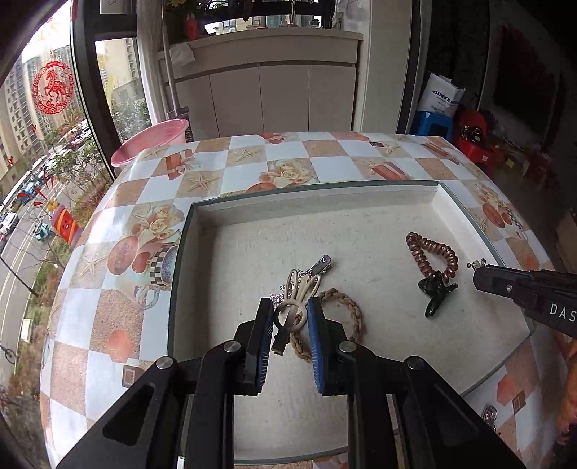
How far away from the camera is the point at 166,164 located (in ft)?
1.035

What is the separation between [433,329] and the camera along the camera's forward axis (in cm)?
14.6

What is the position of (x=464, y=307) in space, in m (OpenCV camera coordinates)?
(0.161, 0.056, 0.155)

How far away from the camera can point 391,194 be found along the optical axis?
0.758ft

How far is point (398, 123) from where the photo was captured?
1.159 meters

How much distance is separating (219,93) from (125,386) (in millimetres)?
1397

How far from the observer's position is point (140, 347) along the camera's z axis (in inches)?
5.45

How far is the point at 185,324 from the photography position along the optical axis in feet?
0.460

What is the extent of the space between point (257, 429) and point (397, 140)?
48.9 centimetres

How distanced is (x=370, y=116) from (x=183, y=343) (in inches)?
56.68

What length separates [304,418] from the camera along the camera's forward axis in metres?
0.113

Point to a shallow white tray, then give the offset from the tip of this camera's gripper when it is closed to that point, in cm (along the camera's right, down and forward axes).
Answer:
[316, 196], offset (2.6, -8.5, 8.9)

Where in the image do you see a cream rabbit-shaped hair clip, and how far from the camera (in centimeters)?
(300, 287), 16.5 centimeters

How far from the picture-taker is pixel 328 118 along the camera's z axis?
1.254 m

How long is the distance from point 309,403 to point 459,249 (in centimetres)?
22.0

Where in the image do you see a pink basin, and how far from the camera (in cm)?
(153, 142), 86.0 cm

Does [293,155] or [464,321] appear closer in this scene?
[464,321]

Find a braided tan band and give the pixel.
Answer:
(347, 301)

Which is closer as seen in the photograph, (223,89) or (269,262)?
(269,262)

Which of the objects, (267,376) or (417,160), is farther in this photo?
(417,160)

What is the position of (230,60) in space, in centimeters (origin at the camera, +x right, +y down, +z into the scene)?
(-33.7, -103.4, 87.6)

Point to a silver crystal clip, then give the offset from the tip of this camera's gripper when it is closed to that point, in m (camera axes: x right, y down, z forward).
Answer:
[321, 262], offset (0.025, -0.022, 0.051)
